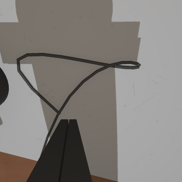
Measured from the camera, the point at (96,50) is 0.158 meters away.
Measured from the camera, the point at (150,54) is 0.163 meters away.
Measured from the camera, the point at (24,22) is 0.140 meters away.
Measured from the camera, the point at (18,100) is 0.178 meters away.
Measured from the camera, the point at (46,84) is 0.171 meters away.
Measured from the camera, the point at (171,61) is 0.169 meters away.
